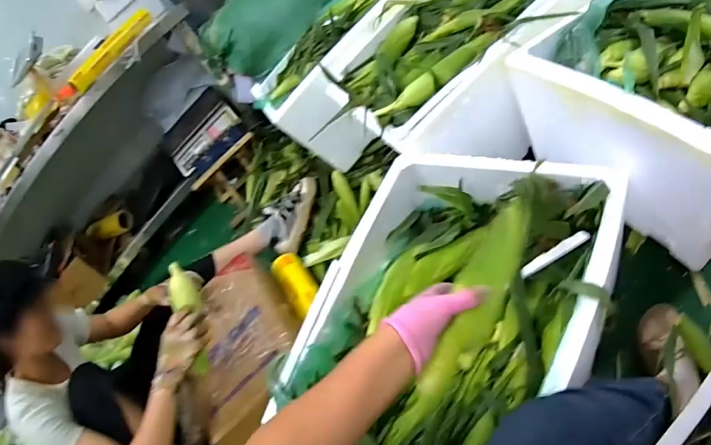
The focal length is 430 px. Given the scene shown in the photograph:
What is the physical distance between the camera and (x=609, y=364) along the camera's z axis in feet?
2.290

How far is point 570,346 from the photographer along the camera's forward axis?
48.8cm

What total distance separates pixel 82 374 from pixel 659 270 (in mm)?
1313

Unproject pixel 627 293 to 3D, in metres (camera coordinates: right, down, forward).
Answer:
(0.565, 0.142, 0.763)

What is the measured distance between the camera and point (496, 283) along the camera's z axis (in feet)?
1.666

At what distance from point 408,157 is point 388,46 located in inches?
13.31

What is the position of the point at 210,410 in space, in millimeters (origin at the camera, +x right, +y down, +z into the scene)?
(-349, 411, 878)

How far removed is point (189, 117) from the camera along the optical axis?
6.251 ft

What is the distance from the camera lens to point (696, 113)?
0.444 metres

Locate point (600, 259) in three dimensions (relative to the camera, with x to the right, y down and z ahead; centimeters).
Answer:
(34.2, 4.8, 53.4)

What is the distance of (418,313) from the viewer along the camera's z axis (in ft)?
1.478

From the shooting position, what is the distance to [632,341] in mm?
704

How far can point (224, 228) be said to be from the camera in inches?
70.24

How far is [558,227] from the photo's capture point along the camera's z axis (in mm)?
623

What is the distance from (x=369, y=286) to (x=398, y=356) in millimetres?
387
